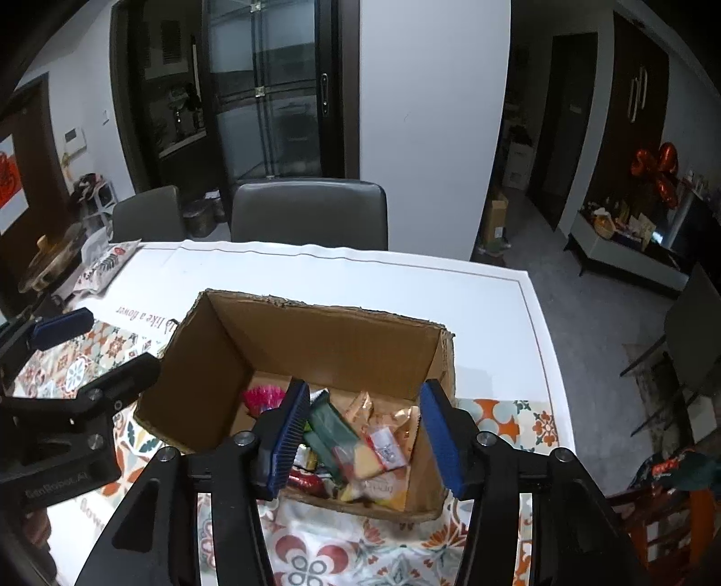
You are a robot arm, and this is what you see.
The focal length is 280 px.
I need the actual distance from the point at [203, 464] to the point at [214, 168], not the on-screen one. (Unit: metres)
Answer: 1.70 m
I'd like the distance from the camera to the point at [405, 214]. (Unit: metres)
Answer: 1.28 m
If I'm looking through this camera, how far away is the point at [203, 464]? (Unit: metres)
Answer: 0.07 m
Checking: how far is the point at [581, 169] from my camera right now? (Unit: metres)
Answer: 1.58 m
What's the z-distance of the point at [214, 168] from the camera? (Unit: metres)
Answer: 1.28 m
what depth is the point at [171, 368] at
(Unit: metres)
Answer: 0.20 m
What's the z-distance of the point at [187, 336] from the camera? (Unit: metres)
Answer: 0.22 m
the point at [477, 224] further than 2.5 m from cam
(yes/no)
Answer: no
